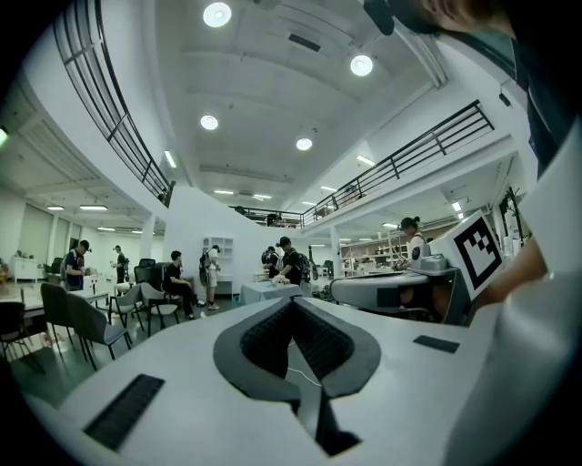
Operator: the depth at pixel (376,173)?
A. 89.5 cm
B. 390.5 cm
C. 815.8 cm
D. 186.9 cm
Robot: B
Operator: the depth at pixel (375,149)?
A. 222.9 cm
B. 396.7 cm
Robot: B
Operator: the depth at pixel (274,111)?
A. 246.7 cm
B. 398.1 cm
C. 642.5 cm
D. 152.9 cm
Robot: B
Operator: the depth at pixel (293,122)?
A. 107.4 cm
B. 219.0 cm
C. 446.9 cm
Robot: C
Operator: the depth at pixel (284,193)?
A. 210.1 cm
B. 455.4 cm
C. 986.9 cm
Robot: C
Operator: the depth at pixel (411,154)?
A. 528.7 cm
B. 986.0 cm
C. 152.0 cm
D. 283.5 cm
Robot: D
